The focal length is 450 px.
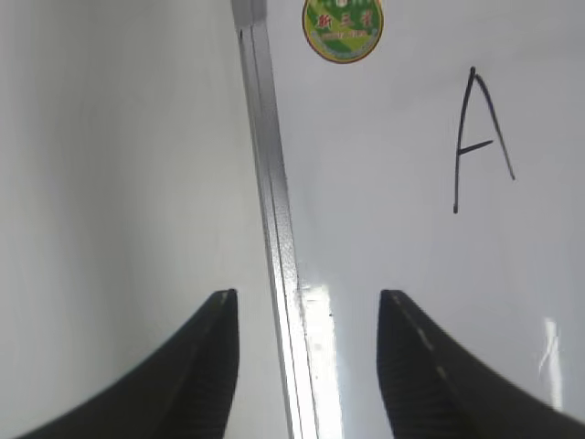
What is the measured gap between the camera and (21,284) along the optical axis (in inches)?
11.52

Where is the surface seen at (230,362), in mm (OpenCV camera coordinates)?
(-15, 38, 108)

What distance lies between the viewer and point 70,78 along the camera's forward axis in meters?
0.287

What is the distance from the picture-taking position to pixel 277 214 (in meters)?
0.305

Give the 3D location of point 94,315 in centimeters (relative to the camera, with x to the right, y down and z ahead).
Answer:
(-13.1, 7.4, 30.0)

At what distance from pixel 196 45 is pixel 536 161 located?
24.8 cm

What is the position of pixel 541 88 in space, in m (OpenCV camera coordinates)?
(0.175, -0.082, 0.319)

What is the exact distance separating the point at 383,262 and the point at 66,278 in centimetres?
21.2

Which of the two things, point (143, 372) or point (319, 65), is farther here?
point (319, 65)

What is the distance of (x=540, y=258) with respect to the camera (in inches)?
12.96

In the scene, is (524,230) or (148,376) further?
(524,230)

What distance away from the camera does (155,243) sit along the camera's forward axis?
0.301 metres

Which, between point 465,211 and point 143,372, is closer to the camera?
point 143,372

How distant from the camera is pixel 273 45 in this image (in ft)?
0.966

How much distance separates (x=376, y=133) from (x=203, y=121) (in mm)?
117

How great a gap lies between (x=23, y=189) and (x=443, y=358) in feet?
0.945

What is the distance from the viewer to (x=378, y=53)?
30.3 cm

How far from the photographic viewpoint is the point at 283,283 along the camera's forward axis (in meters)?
0.311

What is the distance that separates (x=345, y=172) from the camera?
0.307 meters

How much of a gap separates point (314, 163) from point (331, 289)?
0.290 ft

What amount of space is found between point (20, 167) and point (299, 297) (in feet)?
0.653
